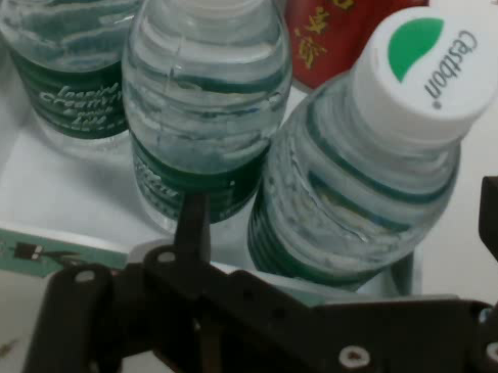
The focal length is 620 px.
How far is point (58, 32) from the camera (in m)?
0.22
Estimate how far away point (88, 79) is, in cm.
24.1
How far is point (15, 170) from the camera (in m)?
0.31
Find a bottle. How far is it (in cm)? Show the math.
Position in the image: (360, 171)
Opposite edges: (292, 115), (453, 185)
Apparent size = sqrt((453 - 292)**2 + (185 - 115)**2) = 176 px
Physical size ~ 5.2 cm
Distance = focal length * physical size / apparent size = 620 * 5.2 / 176 = 18.3 cm
